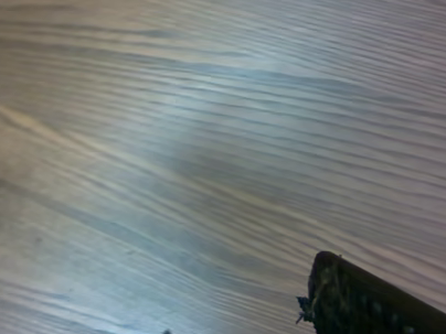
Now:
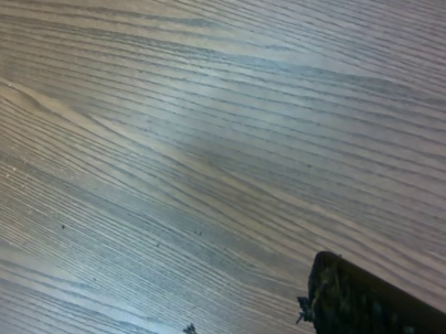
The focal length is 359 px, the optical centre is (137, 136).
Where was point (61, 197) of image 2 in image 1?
[35, 210]
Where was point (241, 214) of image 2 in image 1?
[209, 218]
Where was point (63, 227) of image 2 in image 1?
[38, 240]
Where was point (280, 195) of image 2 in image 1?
[246, 198]
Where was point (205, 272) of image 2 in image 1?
[178, 277]
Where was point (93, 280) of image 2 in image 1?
[70, 291]
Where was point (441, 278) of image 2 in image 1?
[403, 270]
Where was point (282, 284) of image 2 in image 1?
[251, 285]
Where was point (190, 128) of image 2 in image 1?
[155, 136]
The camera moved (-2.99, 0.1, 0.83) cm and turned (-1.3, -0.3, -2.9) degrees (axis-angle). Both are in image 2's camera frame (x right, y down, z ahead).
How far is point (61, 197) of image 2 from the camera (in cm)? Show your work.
In image 1: (35, 210)
Lens distortion: small
Without the rotation = (35, 210) rotated by (1.3, 0.3, 2.9) degrees = (34, 196)
Shift in x = 34 − 61 = -27 px
Pixels from centre = 34 − 137 = -103 px
Depth = (focal length × move right − pixels from centre × move ahead) / shift = (359 × (-2.99) − (-103) × 0.83) / (-27) = (-1073.41 − (-85.49)) / (-27) = -987.92 / (-27) = 36.6 cm
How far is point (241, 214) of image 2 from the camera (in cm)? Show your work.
In image 1: (209, 218)
Lens distortion: small
Without the rotation = (209, 218) rotated by (1.3, 0.3, 2.9) degrees = (207, 213)
Shift in x = 207 − 241 = -34 px
Pixels from centre = 207 − 137 = 70 px
Depth = (focal length × move right − pixels from centre × move ahead) / shift = (359 × (-2.99) − 70 × 0.83) / (-34) = (-1073.41 − 58.1) / (-34) = -1131.51 / (-34) = 33.3 cm
